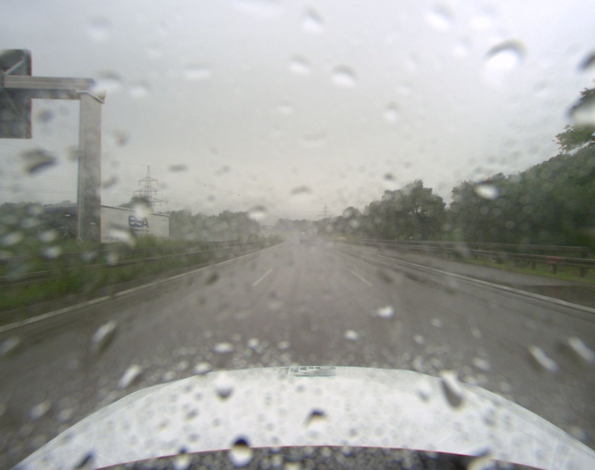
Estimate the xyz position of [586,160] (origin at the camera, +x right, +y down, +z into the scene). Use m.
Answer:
(21.47, -5.45, 25.42)

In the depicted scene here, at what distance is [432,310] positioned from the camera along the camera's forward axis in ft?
23.8

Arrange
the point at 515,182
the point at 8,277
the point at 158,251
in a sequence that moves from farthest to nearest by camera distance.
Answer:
1. the point at 515,182
2. the point at 158,251
3. the point at 8,277

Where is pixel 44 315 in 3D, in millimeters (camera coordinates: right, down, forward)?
(-6124, 1918, 8525)

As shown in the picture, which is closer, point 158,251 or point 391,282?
point 391,282

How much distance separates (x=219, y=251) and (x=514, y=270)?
18608mm

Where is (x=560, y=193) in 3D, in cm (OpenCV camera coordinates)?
(4486, -697, 5866)

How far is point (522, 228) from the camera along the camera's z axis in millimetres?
60666

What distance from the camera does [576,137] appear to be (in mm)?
21915

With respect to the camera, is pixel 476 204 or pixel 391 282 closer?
pixel 391 282

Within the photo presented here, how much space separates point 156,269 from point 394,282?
9846mm

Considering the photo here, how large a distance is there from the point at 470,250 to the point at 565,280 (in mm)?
8768

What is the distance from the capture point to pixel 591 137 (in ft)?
70.4

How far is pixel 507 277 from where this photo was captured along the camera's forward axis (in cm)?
1313

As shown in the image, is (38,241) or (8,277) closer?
(8,277)

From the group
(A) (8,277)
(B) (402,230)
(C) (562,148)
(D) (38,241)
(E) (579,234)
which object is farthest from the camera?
(E) (579,234)

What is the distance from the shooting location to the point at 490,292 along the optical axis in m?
9.41

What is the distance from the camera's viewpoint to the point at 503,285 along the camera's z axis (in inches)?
422

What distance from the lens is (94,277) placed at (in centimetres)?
1046

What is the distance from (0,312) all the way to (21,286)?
3.35 feet

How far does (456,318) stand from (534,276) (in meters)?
9.21

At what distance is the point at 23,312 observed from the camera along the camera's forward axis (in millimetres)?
7628

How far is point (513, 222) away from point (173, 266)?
60905 mm
